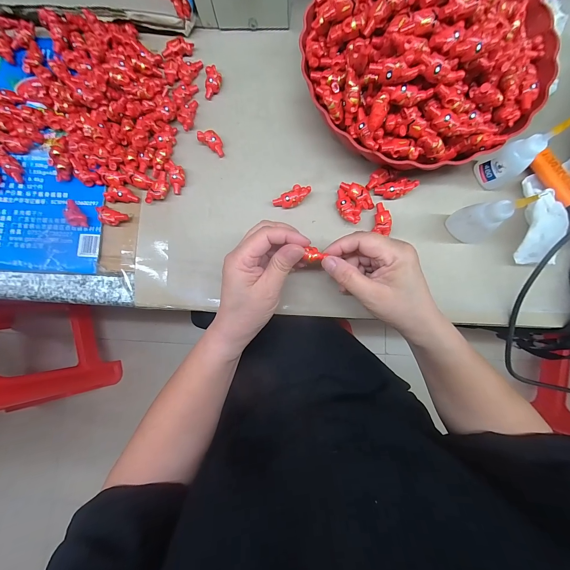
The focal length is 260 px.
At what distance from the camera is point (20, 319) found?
40.63 inches

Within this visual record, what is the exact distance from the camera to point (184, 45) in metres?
0.315

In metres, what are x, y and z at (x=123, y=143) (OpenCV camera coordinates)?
(-0.185, -0.163, 0.304)

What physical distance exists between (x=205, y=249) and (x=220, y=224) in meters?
0.033

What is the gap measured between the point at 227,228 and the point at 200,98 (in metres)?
0.165

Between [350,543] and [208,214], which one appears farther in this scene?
[208,214]

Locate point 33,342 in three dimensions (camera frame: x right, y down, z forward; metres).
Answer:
(-1.014, 0.233, 1.067)

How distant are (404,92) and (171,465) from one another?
40.1cm

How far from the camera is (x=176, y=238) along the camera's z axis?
300 millimetres

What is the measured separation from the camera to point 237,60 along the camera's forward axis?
321 millimetres

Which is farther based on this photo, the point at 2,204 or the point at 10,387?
the point at 10,387

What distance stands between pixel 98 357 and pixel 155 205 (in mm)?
906

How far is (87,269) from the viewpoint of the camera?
29.9 cm

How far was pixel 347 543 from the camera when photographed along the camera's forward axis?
0.154 meters

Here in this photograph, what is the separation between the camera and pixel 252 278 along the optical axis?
9.19 inches

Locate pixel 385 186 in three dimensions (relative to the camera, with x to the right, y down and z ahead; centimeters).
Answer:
(10.7, -10.6, 28.4)

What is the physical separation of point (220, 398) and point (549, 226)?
371 millimetres

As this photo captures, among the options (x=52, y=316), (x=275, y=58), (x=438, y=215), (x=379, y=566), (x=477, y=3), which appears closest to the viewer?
(x=379, y=566)

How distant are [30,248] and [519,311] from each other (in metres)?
0.538

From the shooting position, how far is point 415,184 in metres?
0.277

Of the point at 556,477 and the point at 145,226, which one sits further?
the point at 145,226

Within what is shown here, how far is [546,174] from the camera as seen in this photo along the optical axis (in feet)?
0.899

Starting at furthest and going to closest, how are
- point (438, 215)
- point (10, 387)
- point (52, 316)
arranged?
1. point (52, 316)
2. point (10, 387)
3. point (438, 215)
